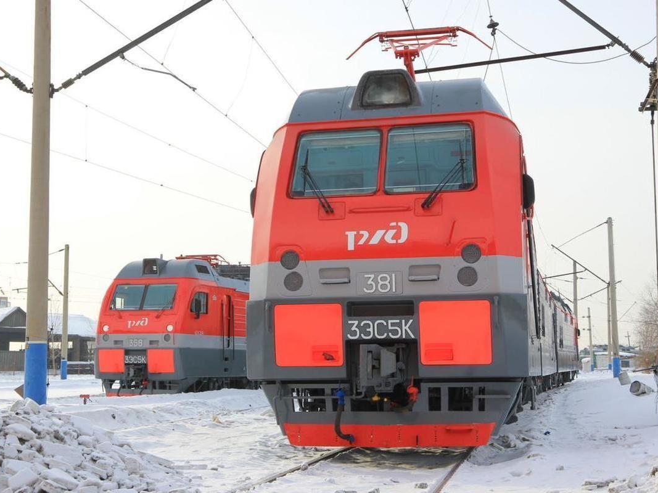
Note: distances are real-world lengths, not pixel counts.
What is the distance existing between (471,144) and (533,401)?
6.44m

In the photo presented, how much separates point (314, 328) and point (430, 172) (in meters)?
1.97

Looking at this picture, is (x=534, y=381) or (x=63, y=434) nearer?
(x=63, y=434)

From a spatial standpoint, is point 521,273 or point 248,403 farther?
point 248,403

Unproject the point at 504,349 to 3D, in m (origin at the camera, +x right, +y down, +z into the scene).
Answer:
(1.63, 0.95, 7.73)

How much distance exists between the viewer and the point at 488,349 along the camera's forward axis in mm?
7761

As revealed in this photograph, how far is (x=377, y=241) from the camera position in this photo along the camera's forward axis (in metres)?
8.13

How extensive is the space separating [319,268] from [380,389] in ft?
4.30

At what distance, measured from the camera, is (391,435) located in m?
8.09

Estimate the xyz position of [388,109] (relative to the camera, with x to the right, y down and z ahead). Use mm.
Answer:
(618, -1431, 8685)

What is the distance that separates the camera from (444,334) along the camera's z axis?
787 centimetres

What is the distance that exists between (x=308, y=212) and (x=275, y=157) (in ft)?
2.61

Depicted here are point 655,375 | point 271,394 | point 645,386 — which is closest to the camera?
point 271,394

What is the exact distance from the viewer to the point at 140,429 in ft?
38.7

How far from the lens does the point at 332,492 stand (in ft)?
22.3

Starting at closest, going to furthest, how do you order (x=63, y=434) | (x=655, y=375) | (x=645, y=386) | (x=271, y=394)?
(x=63, y=434)
(x=271, y=394)
(x=655, y=375)
(x=645, y=386)

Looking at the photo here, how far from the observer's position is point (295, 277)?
8220 mm

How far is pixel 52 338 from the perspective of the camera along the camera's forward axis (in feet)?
169

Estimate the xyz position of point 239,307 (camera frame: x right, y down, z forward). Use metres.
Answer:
(-2.24, 1.52, 20.85)

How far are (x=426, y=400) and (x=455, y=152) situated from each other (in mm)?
2487

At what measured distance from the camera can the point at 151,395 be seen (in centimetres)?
1747

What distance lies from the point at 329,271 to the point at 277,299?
58 cm
